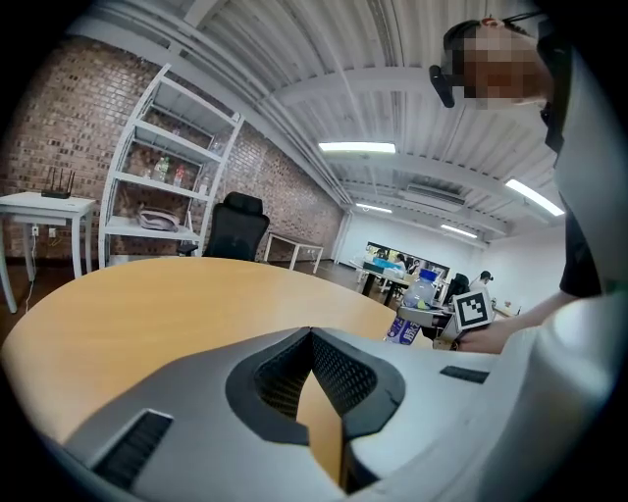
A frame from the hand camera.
1. Tell me the distance between the bottle at pixel x=419, y=292 and the surface at x=387, y=320. (Unit: m) A rough figure will do.
The bottle at pixel x=419, y=292 and the surface at x=387, y=320 are 0.3 metres apart.
2. what depth is the bottle at pixel x=419, y=292 at
(Unit: m) A rough figure will do.
Seen from the camera, the bottle at pixel x=419, y=292 lies at a depth of 0.3 metres.
3. quick check: the surface at x=428, y=184 or the surface at x=210, y=198 closer to cam?
Weighing the surface at x=428, y=184 against the surface at x=210, y=198 for camera distance, the nearer is the surface at x=210, y=198.
4. Can you see whether the surface at x=311, y=154 or the surface at x=233, y=201 is farther from the camera?
In this photo, of the surface at x=311, y=154 and the surface at x=233, y=201, the more distant one is the surface at x=311, y=154.
5. Q: distance between the surface at x=378, y=205 and the surface at x=210, y=198 (m)? A rough figure will do.
A string stretched from the surface at x=378, y=205 to the surface at x=210, y=198 would measure 5.0 metres.
